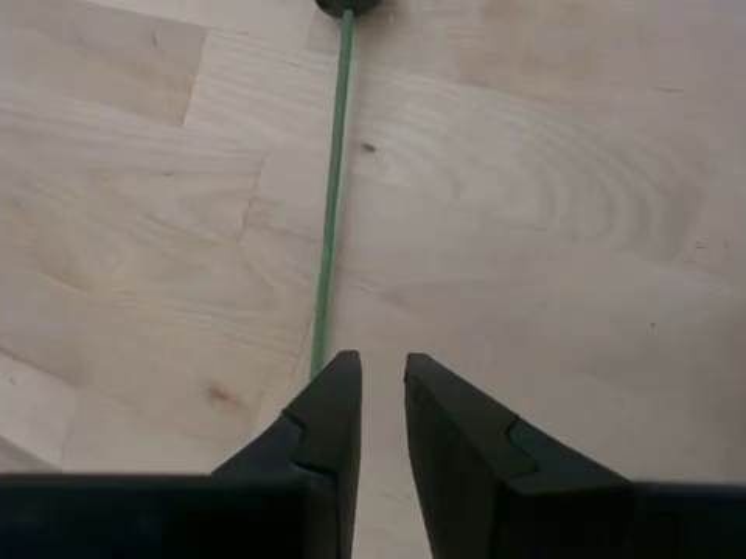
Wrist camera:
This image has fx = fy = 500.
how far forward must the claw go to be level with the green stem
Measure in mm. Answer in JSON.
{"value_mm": 103}
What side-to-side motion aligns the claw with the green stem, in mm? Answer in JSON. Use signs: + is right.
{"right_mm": -18}
